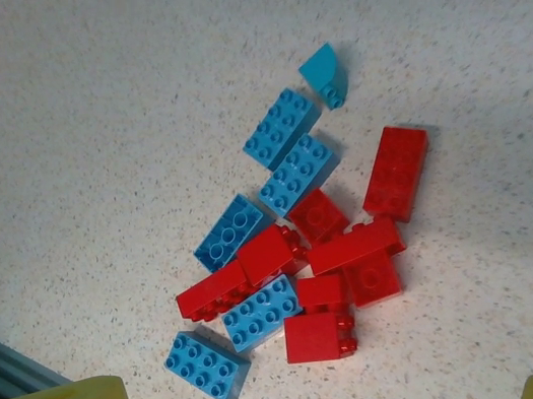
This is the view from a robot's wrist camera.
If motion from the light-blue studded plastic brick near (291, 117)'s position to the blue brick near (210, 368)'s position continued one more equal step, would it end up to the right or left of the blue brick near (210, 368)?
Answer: Left
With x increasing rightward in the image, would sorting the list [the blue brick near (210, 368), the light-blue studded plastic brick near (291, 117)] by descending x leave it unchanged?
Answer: No
